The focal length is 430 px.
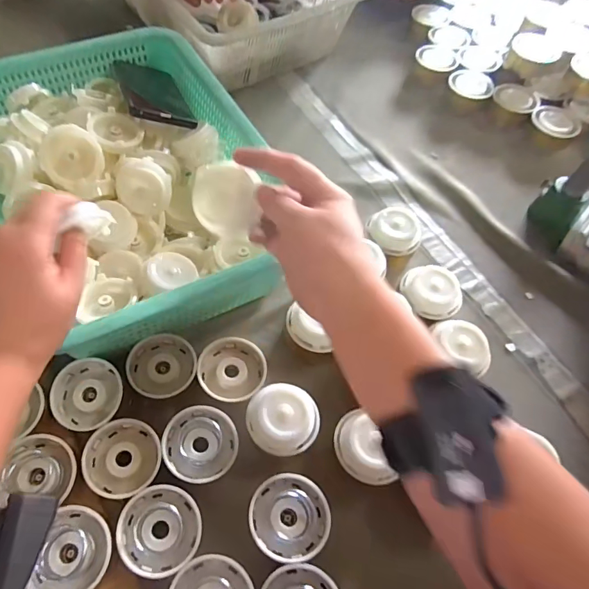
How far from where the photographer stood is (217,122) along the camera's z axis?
514 mm

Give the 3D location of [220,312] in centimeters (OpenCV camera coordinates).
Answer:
(-8.2, 2.1, 46.0)

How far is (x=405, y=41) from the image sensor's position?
0.78 m

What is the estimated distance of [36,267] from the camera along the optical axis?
274 millimetres

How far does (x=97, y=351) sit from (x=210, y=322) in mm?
123

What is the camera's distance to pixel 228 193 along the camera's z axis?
0.33m

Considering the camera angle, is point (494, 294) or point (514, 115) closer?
point (494, 294)

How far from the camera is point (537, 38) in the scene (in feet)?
2.45

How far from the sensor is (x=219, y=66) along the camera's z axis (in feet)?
2.04

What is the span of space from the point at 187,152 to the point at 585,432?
0.51 metres

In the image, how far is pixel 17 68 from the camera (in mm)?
496

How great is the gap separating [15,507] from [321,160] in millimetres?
541

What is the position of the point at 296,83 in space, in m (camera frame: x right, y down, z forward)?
(-0.003, -0.327, 0.709)

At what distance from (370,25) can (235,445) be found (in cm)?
74.2

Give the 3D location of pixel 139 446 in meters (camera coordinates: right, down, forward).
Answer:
(-0.140, 0.136, 0.364)

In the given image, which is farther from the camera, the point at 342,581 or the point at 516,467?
the point at 342,581

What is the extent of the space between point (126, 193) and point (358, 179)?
12.71 inches

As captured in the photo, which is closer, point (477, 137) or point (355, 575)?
point (355, 575)

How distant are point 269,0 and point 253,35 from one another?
228 mm

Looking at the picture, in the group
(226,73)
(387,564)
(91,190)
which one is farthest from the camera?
(226,73)

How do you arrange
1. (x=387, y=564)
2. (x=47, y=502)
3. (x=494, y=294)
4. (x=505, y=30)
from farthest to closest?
(x=505, y=30) > (x=494, y=294) > (x=387, y=564) > (x=47, y=502)

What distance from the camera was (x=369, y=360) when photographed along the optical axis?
27.8cm

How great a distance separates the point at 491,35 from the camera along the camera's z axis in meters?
0.77
